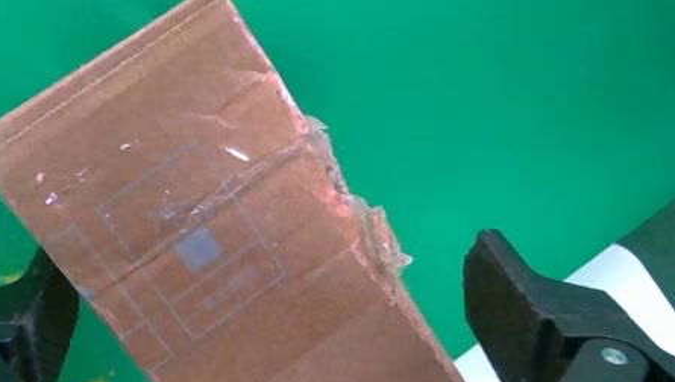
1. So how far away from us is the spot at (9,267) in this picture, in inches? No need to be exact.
Roughly 13in
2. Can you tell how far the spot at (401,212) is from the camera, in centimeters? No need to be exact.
Roughly 40cm
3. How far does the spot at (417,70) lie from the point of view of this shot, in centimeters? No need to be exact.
Roughly 39cm
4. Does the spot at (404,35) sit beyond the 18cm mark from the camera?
Yes
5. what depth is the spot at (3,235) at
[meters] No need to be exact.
Roughly 0.33m
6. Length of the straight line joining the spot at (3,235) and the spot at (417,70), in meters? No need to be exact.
Roughly 0.25m
